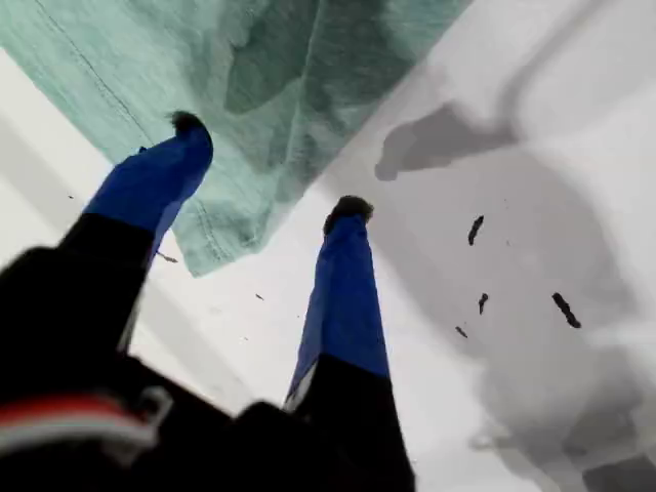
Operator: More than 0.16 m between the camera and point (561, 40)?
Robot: No.
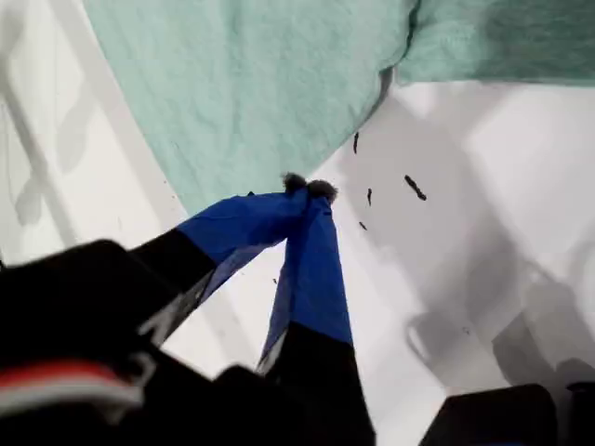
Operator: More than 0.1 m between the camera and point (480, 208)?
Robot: Yes.
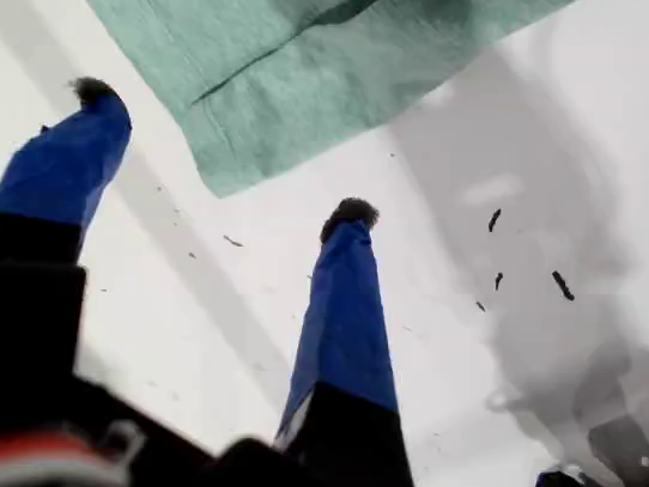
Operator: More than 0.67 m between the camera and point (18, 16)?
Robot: No.
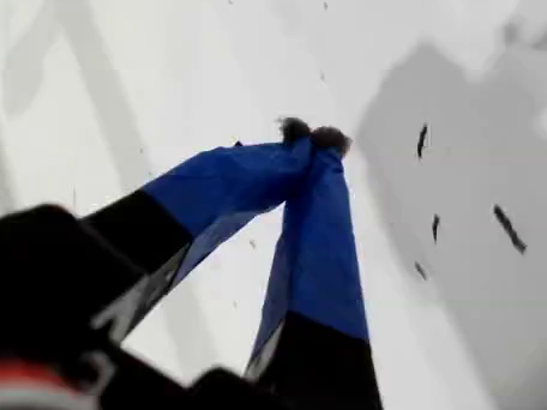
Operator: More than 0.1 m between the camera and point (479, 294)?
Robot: Yes.
